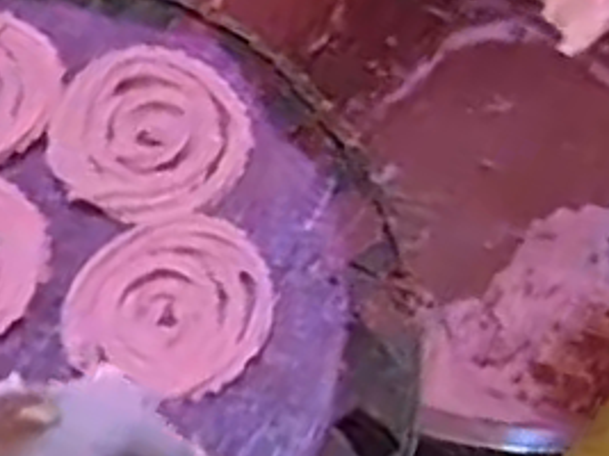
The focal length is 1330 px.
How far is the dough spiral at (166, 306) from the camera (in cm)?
52.0
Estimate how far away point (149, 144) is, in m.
0.56
